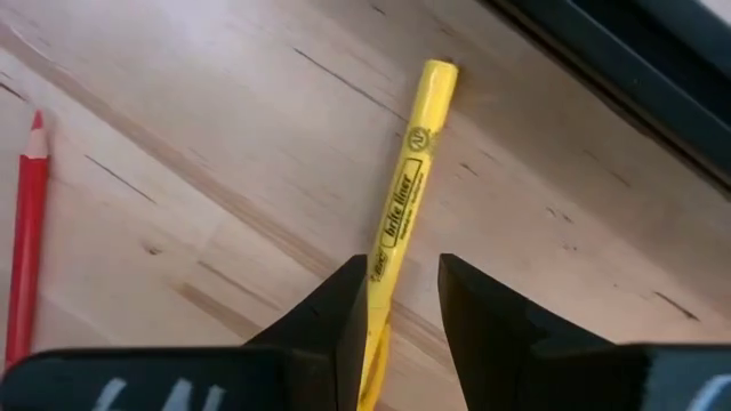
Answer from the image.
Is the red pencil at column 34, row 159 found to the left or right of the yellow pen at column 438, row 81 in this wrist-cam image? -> Left.
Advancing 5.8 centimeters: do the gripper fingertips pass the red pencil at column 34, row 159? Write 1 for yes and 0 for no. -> 1
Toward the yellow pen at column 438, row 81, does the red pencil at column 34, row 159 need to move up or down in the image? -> Up.
